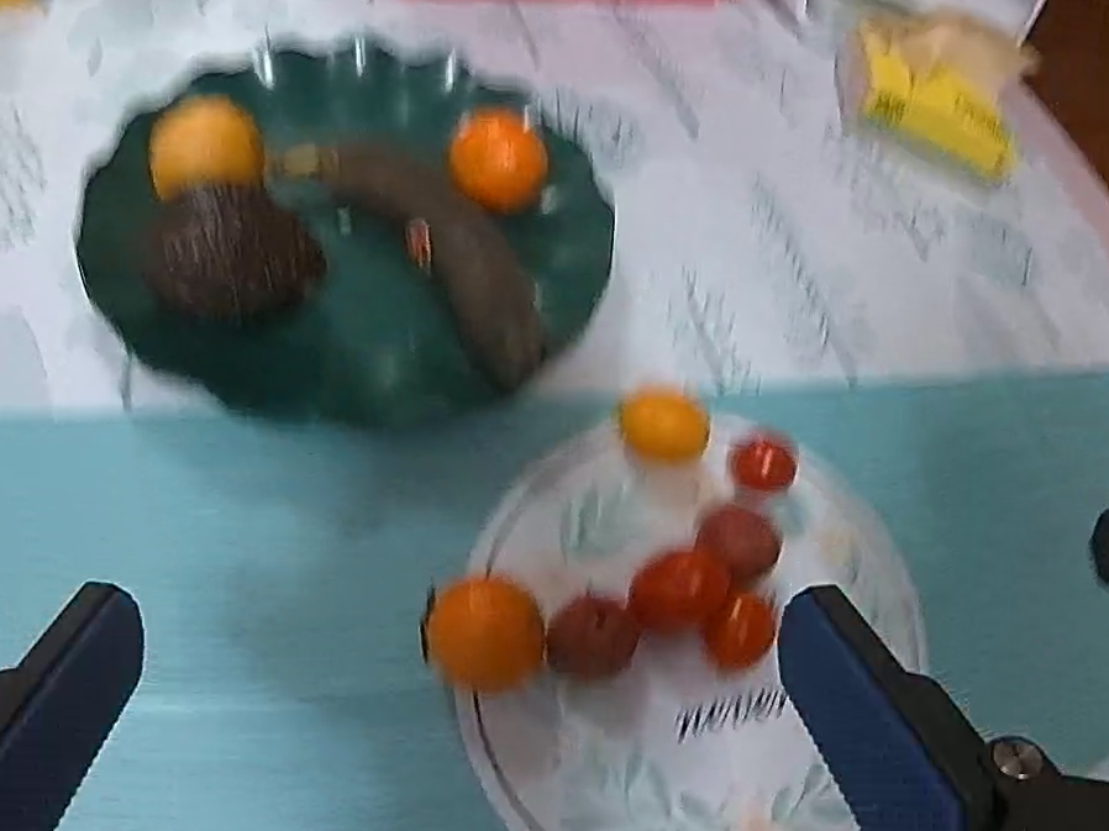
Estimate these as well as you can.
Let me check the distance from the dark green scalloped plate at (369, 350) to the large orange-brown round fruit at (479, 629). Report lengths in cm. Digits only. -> 12.8
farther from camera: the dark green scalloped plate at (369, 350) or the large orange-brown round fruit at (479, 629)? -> dark green scalloped plate
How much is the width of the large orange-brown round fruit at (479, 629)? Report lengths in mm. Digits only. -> 37
